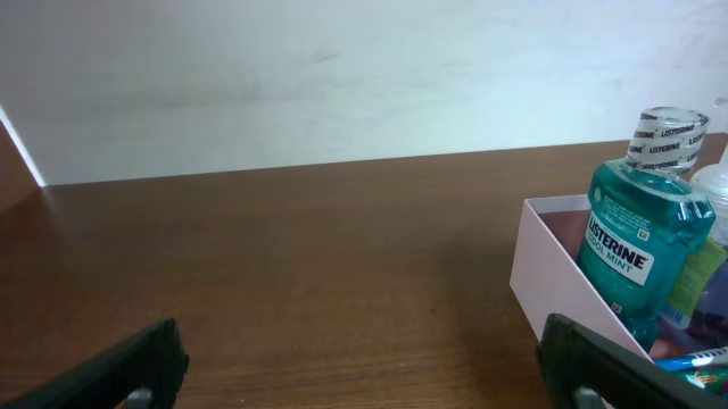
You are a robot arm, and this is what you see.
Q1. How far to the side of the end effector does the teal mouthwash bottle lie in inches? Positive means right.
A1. 6.7

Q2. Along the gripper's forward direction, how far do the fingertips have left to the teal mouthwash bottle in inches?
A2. 4.8

